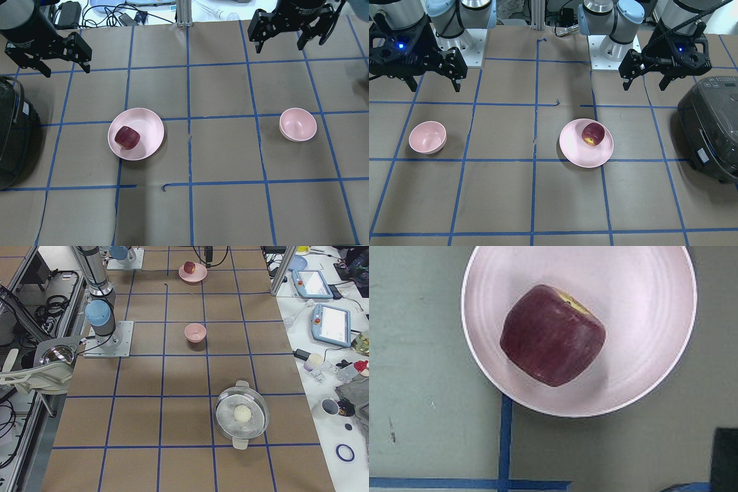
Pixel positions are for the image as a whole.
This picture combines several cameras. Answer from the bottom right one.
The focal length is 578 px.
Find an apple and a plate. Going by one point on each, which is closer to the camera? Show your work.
Apple: pixel (551, 335), depth ≈ 42.8 cm
Plate: pixel (634, 272), depth ≈ 49.8 cm
Compare the depths: 42.8 < 49.8
Closer: apple
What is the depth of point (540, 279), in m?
0.497
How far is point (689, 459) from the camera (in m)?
0.538
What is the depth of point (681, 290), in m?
0.487
